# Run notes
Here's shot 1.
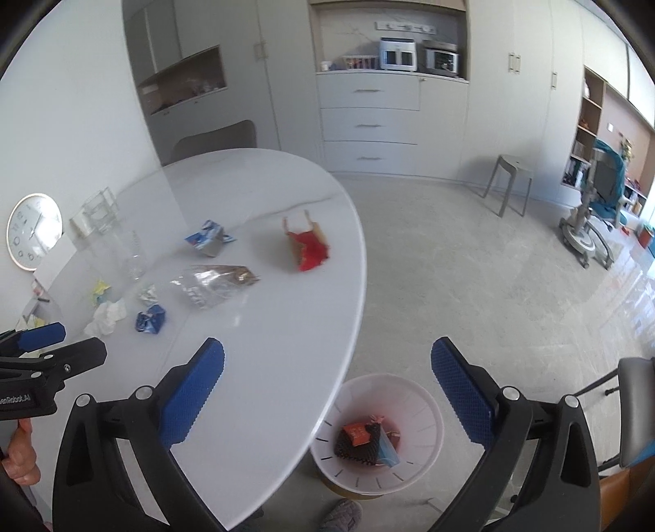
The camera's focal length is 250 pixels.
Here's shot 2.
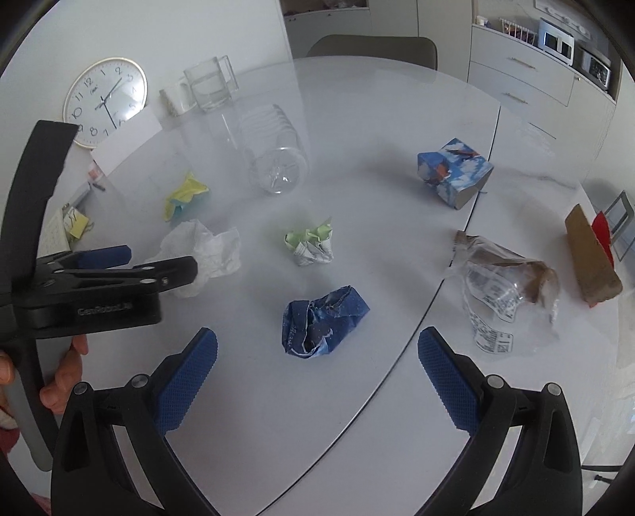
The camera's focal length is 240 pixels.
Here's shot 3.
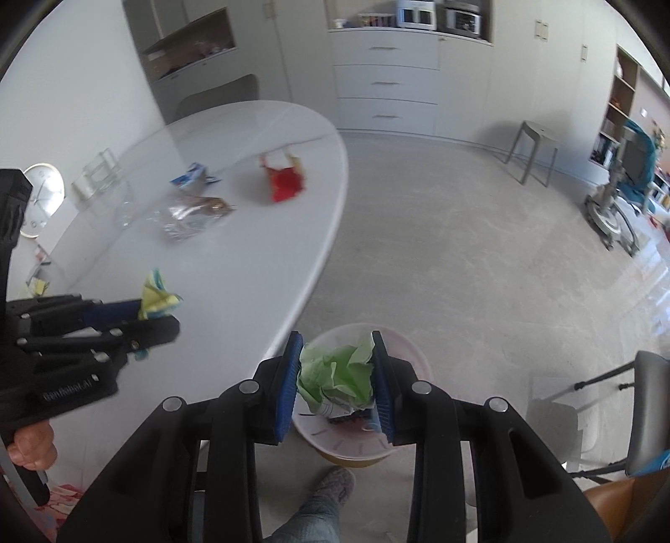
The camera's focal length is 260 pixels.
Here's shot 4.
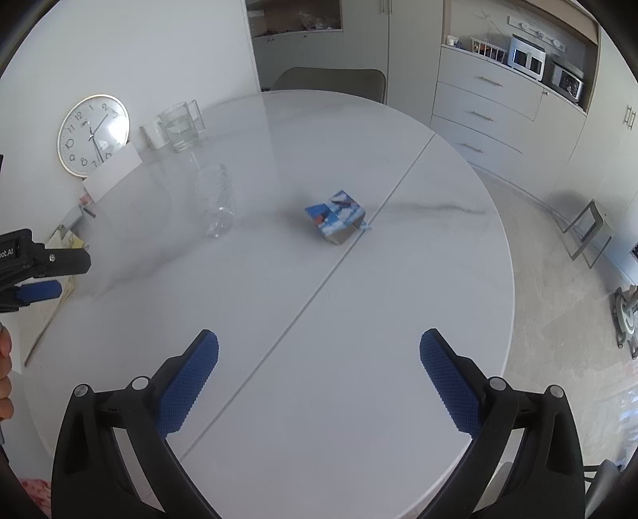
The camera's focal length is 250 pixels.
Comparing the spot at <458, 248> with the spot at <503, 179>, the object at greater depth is the spot at <503, 179>.
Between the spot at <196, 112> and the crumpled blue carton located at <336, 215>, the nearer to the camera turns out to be the crumpled blue carton located at <336, 215>.
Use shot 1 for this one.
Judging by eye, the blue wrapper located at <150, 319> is thirty centimetres from the camera.
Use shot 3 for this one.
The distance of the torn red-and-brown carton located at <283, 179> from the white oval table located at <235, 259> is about thirteen centimetres.
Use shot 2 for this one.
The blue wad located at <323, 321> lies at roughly thirteen centimetres from the camera.
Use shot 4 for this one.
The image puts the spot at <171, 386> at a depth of seven centimetres.
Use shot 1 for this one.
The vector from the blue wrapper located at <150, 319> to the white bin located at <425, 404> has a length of fifty-one centimetres.
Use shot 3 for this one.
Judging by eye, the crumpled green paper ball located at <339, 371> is ten centimetres from the camera.
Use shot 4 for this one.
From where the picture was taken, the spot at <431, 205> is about thirty-five centimetres away.
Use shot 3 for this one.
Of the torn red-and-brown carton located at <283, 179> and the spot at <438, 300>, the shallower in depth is the torn red-and-brown carton located at <283, 179>.
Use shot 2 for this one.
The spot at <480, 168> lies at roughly seventeen centimetres from the camera.
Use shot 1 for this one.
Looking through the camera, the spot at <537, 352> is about eighty-eight centimetres away.
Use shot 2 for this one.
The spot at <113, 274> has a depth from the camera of nine centimetres.
